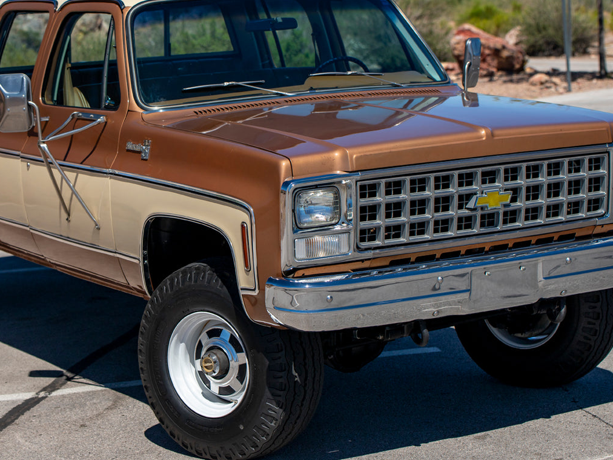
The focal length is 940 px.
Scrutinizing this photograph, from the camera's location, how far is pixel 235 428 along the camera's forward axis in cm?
400

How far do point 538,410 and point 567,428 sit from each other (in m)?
0.26

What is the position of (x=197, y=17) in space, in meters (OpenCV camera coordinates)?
(-0.63, -1.22, 5.35)

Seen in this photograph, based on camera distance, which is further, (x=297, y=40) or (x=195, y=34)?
(x=195, y=34)

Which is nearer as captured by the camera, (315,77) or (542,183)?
(542,183)

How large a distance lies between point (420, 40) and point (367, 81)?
1.77 ft

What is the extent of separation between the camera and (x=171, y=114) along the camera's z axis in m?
4.47

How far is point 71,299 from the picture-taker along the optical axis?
7.12 metres

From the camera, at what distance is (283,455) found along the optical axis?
4210 millimetres

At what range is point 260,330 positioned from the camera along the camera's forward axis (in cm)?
386

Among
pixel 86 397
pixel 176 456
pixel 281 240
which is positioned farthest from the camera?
pixel 86 397

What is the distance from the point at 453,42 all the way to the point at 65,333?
69.2ft

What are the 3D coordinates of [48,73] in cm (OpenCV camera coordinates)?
(-142, -86, 509)

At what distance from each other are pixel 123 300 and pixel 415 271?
3.82 m

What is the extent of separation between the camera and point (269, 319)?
3665mm

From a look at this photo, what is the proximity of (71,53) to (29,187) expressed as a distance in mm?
880

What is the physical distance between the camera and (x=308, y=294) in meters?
3.51

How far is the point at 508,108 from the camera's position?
4466mm

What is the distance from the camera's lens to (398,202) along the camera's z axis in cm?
375

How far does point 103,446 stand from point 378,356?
1889mm

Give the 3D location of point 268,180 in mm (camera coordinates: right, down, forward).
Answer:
(-145, -188, 3598)

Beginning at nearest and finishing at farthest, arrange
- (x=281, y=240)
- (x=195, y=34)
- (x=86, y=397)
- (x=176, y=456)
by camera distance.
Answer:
(x=281, y=240), (x=176, y=456), (x=86, y=397), (x=195, y=34)
